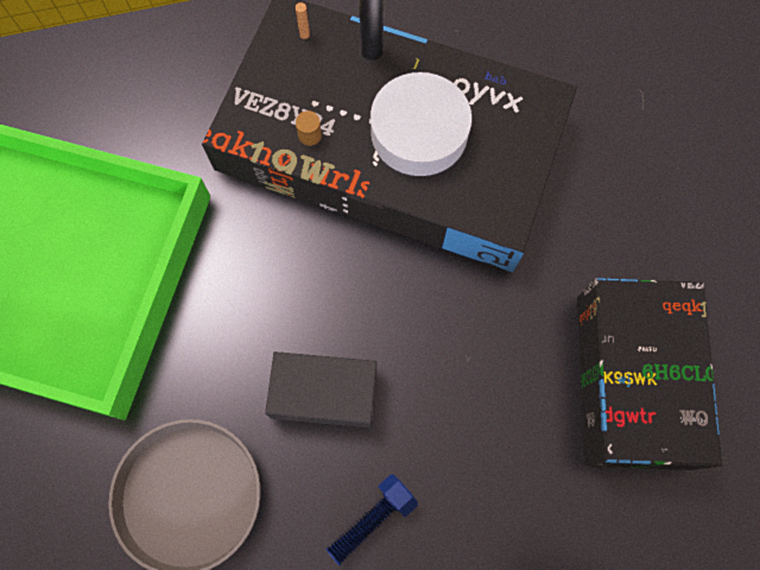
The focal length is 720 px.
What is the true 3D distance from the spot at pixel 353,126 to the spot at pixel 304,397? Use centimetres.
10.5cm

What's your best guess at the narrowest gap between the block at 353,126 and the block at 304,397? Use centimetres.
5.5cm

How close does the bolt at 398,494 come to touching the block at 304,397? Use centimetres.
1.8cm

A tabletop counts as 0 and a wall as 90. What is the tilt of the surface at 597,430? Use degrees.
89°

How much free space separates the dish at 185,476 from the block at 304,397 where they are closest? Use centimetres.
1.3cm

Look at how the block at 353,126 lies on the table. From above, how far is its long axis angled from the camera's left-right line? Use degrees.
20°

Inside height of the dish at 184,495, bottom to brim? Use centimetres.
0.8cm

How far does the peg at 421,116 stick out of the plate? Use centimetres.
1.2cm

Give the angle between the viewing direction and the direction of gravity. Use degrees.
17°

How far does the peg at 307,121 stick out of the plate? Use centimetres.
1.0cm

